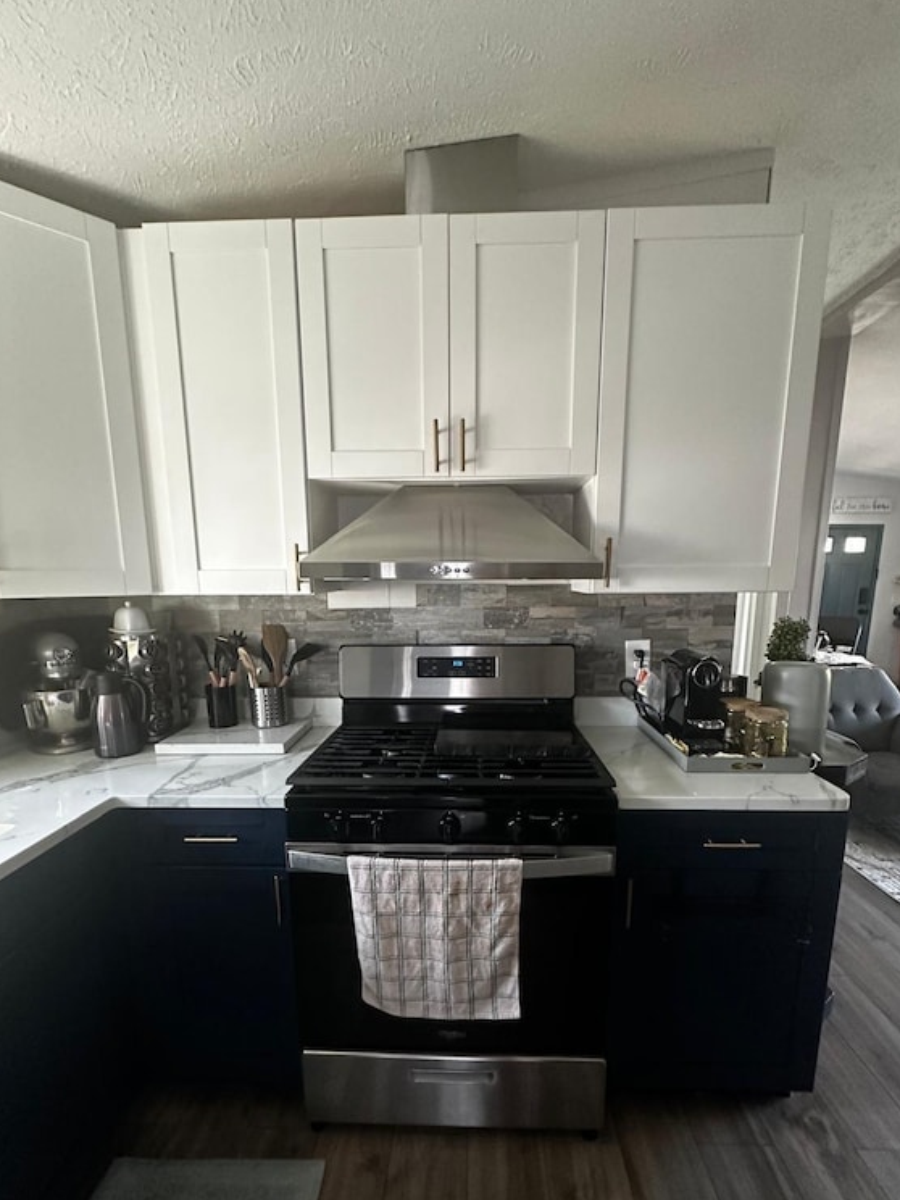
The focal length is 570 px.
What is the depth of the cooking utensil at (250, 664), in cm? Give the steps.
Edges: (241, 645), (257, 688)
Physical size ~ 15.2 cm
Size in the image = sqrt((257 - 241)**2 + (688 - 645)**2) = 46 px
Distance from the camera = focal length * physical size / size in the image = 570 * 15.2 / 46 = 188.3 cm
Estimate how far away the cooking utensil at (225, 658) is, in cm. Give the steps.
Edges: (227, 636), (224, 687)
Physical size ~ 17.3 cm
Size in the image = sqrt((227 - 224)**2 + (687 - 636)**2) = 51 px
Distance from the camera = focal length * physical size / size in the image = 570 * 17.3 / 51 = 193.4 cm
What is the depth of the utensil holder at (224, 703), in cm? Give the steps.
Edges: (222, 684), (222, 729)
Physical size ~ 14.9 cm
Size in the image = 729 - 684 = 45 px
Distance from the camera = focal length * physical size / size in the image = 570 * 14.9 / 45 = 188.7 cm
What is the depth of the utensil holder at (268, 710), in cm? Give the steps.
Edges: (268, 684), (268, 729)
Physical size ~ 15.3 cm
Size in the image = 729 - 684 = 45 px
Distance from the camera = focal length * physical size / size in the image = 570 * 15.3 / 45 = 193.8 cm
